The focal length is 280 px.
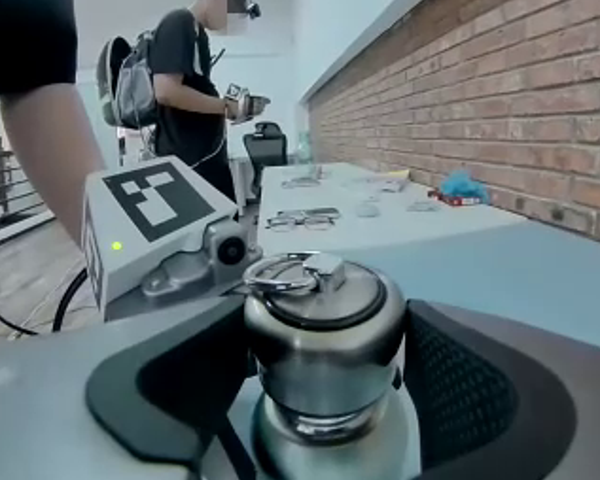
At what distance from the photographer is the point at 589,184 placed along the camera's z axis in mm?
366

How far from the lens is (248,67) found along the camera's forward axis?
3.33 m

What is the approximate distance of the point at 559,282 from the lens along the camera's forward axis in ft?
1.02

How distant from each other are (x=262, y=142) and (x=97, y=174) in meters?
2.41

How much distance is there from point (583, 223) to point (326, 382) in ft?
2.00

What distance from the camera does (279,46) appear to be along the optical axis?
3236 mm

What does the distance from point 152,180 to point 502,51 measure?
764 millimetres

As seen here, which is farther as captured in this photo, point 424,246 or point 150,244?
point 424,246

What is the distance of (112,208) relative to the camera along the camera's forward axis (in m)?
0.15

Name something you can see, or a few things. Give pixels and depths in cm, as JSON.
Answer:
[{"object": "steel lid", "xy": [322, 318], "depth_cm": 7.8}]

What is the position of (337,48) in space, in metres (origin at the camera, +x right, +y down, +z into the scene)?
(0.204, -1.098, 1.387)

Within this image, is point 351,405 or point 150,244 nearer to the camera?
point 351,405

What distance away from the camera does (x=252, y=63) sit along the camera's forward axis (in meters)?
3.32

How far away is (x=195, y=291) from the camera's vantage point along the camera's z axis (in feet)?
0.54

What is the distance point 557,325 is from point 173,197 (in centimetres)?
38.7

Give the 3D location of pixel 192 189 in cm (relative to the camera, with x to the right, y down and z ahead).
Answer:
(-7.2, -3.1, 18.4)

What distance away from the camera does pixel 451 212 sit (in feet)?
2.10
